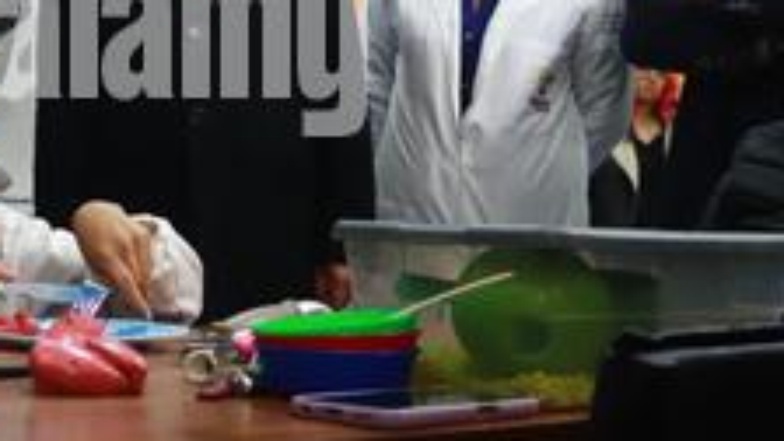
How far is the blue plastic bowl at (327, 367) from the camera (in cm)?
106.8
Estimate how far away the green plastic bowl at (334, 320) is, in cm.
107.7
